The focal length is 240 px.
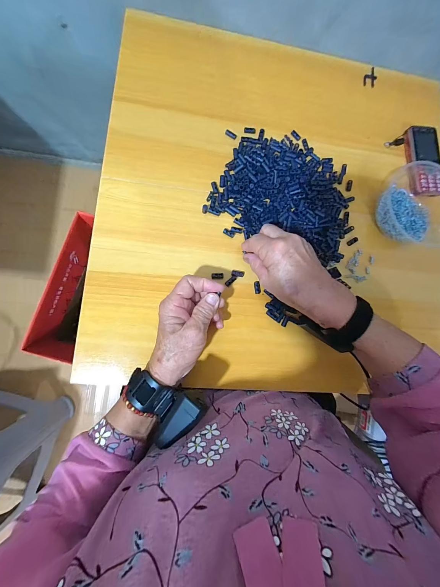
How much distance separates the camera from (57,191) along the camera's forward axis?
84.7cm

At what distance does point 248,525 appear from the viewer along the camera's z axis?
19.3cm

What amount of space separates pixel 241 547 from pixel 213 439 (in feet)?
0.313

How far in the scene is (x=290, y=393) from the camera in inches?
14.59

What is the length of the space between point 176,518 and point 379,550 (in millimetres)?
149

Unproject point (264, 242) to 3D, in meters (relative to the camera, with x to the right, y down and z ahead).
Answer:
(0.057, -0.064, 0.292)

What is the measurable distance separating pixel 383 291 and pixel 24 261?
1.035m

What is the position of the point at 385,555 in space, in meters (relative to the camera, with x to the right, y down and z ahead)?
(0.116, 0.182, 0.171)

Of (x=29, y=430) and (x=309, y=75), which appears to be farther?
(x=29, y=430)

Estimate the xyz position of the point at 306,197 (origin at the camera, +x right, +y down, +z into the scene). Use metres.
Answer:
(0.143, -0.158, 0.376)

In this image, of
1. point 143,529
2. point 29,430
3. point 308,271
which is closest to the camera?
point 143,529

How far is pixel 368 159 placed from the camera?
0.407m

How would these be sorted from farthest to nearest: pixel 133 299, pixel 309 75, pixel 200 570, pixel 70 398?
pixel 70 398
pixel 309 75
pixel 133 299
pixel 200 570

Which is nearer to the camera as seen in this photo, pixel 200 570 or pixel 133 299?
pixel 200 570

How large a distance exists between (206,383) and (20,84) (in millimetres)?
765

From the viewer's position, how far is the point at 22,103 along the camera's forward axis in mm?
589

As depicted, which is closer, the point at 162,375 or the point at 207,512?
the point at 207,512

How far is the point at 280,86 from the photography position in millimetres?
395

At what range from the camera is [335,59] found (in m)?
0.409

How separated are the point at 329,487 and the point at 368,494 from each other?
0.036 m

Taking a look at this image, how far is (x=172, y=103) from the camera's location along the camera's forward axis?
38.1cm

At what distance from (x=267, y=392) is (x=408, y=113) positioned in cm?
56.3

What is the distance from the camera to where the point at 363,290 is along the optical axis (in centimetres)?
42.5
